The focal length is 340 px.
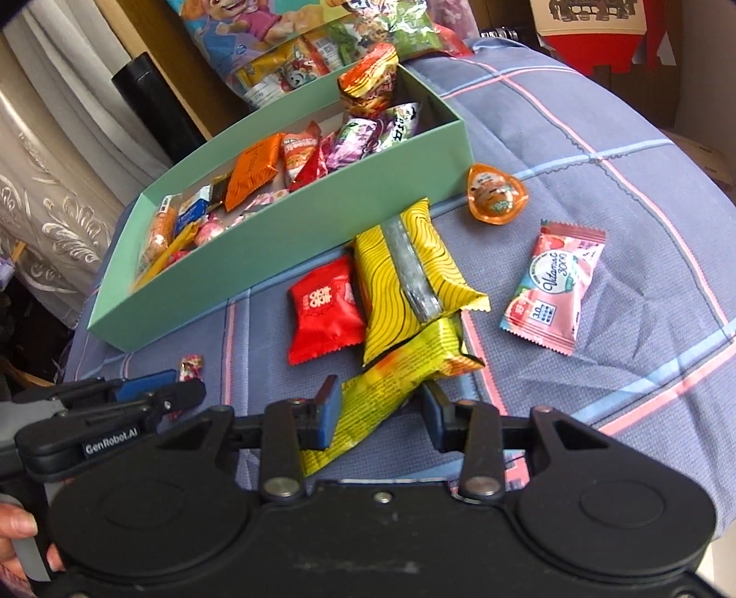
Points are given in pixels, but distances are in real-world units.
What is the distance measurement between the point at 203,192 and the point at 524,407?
410 mm

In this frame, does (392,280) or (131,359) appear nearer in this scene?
(392,280)

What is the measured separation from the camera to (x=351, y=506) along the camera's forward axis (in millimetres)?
51

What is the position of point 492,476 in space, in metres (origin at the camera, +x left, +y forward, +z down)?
(-0.022, 0.057, 0.033)

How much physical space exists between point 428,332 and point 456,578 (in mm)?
120

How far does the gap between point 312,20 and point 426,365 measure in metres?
0.442

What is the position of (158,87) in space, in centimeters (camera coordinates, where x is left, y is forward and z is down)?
(29.9, 31.9, -29.2)

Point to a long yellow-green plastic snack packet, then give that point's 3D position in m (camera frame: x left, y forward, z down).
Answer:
[390, 391], at (-0.005, 0.151, 0.039)

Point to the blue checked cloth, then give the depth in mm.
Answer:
[640,287], 146 mm

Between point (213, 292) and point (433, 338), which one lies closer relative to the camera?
point (433, 338)

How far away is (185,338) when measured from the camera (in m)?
0.259

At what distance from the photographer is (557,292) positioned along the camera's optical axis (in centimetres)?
15.6

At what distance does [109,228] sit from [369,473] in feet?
2.431

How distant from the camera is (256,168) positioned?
31.4 cm

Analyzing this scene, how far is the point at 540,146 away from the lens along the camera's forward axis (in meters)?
0.227

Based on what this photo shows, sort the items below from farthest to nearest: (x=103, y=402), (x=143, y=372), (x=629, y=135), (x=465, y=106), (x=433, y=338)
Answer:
(x=465, y=106), (x=143, y=372), (x=629, y=135), (x=103, y=402), (x=433, y=338)

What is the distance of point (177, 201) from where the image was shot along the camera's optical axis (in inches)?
15.01

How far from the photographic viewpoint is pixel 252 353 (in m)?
0.222

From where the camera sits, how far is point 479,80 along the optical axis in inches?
12.05
